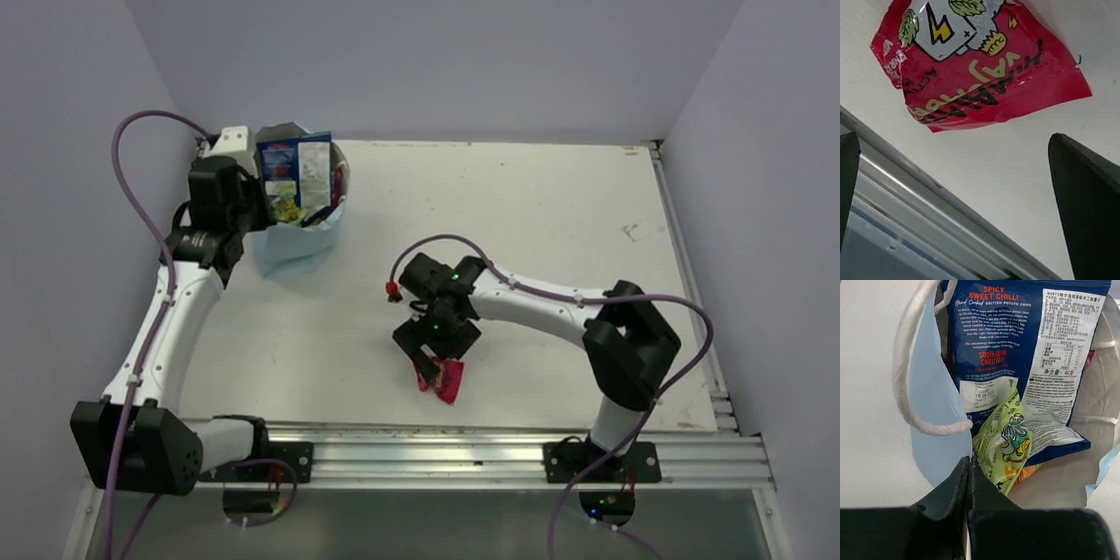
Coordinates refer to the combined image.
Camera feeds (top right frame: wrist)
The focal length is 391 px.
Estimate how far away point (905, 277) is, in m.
0.38
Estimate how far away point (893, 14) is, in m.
0.15
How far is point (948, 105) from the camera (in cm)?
17.2
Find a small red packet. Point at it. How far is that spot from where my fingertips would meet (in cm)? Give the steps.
Where the fingertips would meet: pixel (953, 140), depth ≈ 14.9 cm
Small red packet: pixel (969, 61), depth ≈ 15.5 cm
Forward = object depth − fingertip depth = 15.5 − 14.9 = 0.6 cm
Right of the fingertips ≈ 0.6 cm
Down from the fingertips ≈ -3.0 cm
Total distance = √(forward² + right² + down²) = √(0.6² + 0.6² + (-3.0)²) = 3.1 cm
